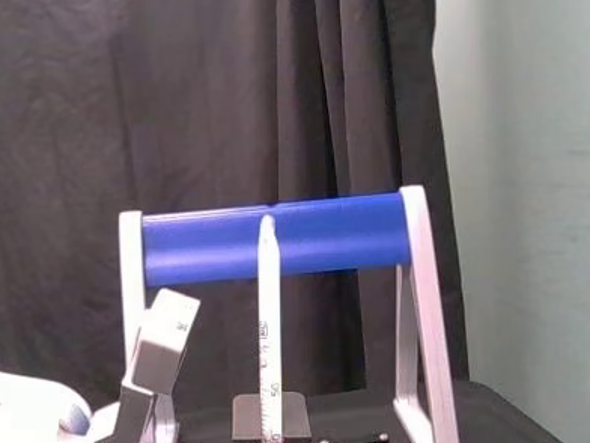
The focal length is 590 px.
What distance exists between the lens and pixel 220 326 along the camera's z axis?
1.242 metres

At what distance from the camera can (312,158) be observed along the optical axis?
42.76 inches

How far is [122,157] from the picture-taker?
126.4 cm

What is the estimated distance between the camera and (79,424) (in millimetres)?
405

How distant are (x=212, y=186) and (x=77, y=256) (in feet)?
1.183

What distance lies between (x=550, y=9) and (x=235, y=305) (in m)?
0.759

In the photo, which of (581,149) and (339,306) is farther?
(339,306)

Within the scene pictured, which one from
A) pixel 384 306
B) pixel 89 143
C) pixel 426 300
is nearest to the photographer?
pixel 426 300

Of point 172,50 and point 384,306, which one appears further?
point 172,50

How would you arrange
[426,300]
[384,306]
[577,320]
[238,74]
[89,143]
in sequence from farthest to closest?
[89,143]
[238,74]
[577,320]
[384,306]
[426,300]

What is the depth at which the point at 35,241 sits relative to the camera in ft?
4.325

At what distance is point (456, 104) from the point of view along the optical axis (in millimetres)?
1341

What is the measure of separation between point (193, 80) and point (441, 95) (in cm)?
57.8

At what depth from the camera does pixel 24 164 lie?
1300 mm

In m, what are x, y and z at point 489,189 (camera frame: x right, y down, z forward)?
(0.395, -0.067, 1.255)

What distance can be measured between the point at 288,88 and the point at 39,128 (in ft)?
1.977

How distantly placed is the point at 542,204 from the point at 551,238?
6.2cm

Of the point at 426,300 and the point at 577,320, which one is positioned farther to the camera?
the point at 577,320

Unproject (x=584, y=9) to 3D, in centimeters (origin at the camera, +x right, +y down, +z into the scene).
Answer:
(42.9, -31.6, 91.3)

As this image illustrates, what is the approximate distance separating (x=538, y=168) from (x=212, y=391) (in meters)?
0.777

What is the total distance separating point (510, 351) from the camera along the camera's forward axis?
4.138ft

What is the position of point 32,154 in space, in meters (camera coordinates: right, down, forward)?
(-0.600, -0.153, 1.294)

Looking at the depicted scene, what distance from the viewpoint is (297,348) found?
3.645 feet
